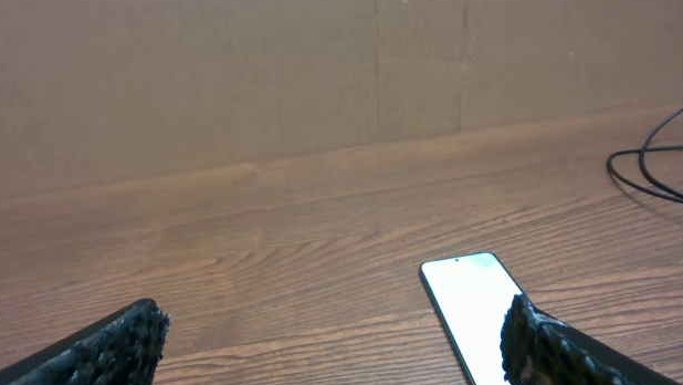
Which is nearer to us in this shot, the surface at (244, 75) or the surface at (647, 102)?
[A] the surface at (647, 102)
[B] the surface at (244, 75)
[B]
Between the surface at (331, 270) and the surface at (575, 137), what's closest to the camera?
[A] the surface at (575, 137)
[B] the surface at (331, 270)
[B]
Taking the surface at (427, 253) as the closer one, how much farther is the surface at (209, 75)?
[A] 177 mm
[B] 126 mm
[A]
depth from camera for the surface at (160, 291)
[A] 790 mm
[B] 1729 mm
[C] 361 mm
[C]
